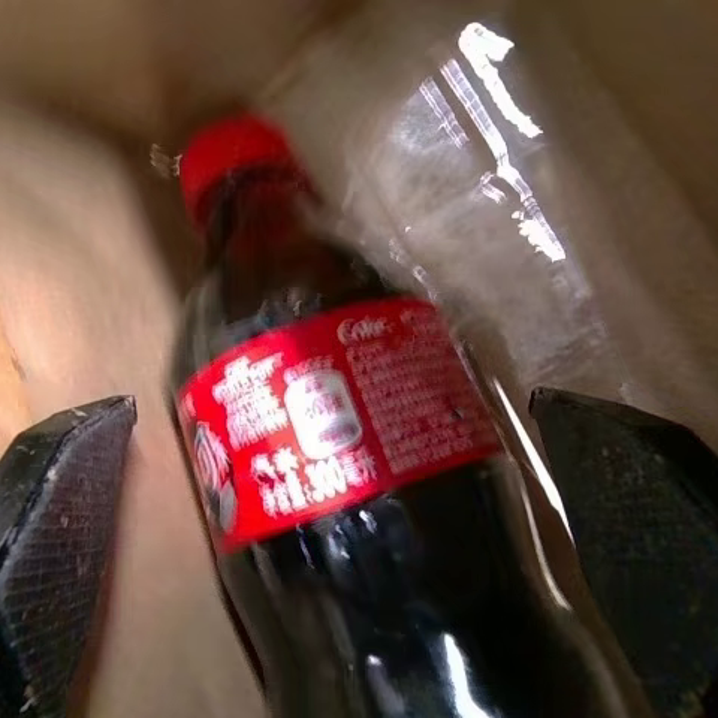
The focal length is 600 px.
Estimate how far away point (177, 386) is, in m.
0.107
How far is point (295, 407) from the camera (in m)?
0.098
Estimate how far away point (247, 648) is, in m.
0.110
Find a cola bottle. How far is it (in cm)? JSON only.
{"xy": [349, 462], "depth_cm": 9.5}
